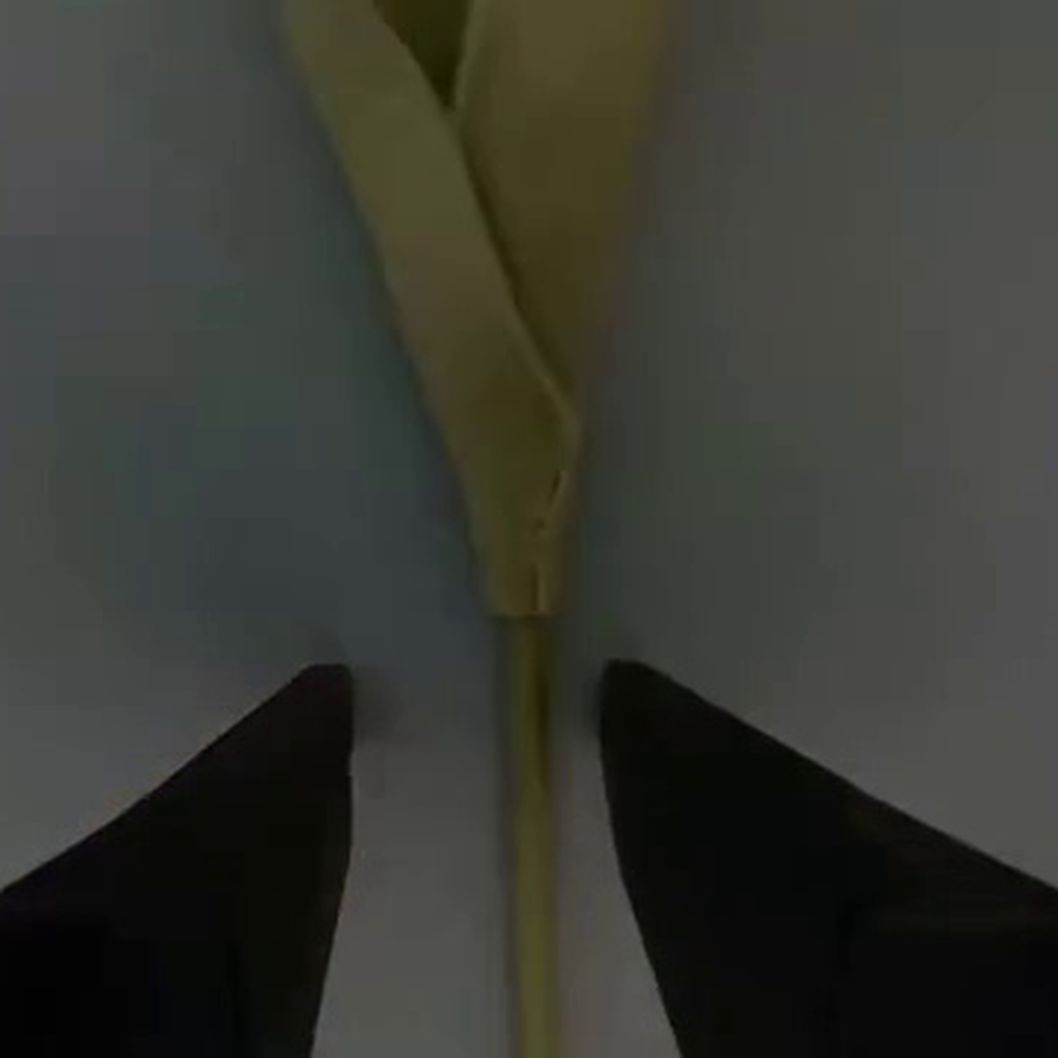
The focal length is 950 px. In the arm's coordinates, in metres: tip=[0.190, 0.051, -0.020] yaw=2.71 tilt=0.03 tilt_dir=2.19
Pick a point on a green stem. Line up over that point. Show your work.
Green stem: at (530, 856)
Spot straight below the gripper: (484, 694)
Gap right in the picture: about 0.004 m
Gap up in the picture: about -0.016 m
Picture right, in the arm's axes = (cos(yaw), sin(yaw)) = (cos(2.71), sin(2.71)) = (-0.908, 0.418)
Picture up, in the arm's axes = (-sin(yaw), cos(yaw)) = (-0.418, -0.908)
Move = gap right * picture right + gap up * picture up = 0.004 * (-0.908, 0.418) + (-0.016) * (-0.418, -0.908) = (0.003, 0.016) m
New position = tip + move = (0.190, 0.051) + (0.003, 0.016) = (0.193, 0.067) m
Length of the move = sqrt(0.003^2 + 0.016^2) = 0.016 m
Lined up already (within 0.02 m)? 0.016 < 0.02, so yes
